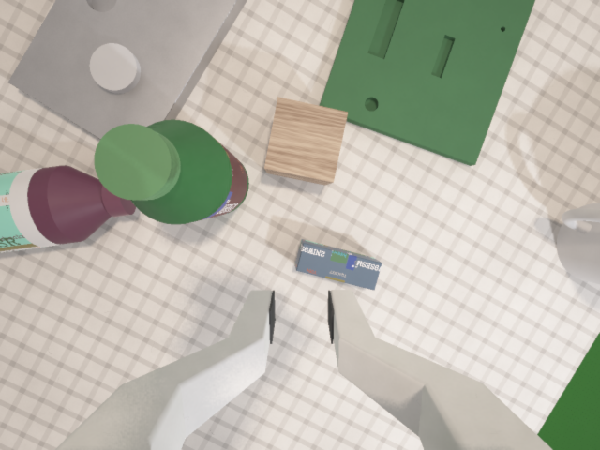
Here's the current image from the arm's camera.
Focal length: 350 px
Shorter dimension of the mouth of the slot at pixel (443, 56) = 0.4 inches
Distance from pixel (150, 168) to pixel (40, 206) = 6.7 inches
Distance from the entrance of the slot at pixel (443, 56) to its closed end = 0.2 inches
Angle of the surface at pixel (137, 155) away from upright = 90°
